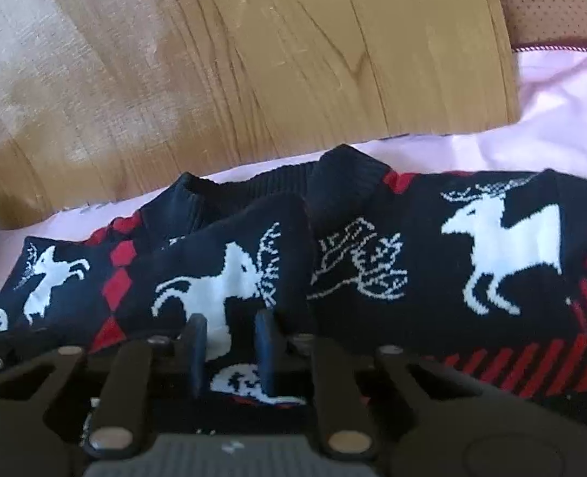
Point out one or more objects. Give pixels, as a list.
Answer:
- folded-over sleeve [223,279]

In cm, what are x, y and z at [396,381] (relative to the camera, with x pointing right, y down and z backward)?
(2.2, 3.0, -7.9)

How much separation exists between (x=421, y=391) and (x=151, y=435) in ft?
0.171

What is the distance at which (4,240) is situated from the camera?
0.369 metres

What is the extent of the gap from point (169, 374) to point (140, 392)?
1.6 centimetres

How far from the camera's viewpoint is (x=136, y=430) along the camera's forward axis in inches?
2.23

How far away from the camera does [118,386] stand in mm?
69

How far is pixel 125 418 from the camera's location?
0.059 meters

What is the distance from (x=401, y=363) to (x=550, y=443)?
40 mm

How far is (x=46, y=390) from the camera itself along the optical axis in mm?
64

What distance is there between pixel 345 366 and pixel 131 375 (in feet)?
0.151

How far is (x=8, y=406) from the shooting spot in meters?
0.056

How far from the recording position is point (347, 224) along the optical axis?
0.194 m

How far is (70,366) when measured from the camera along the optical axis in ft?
0.241

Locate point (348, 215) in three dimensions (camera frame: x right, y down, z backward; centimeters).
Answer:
(2.7, -1.1, -19.7)
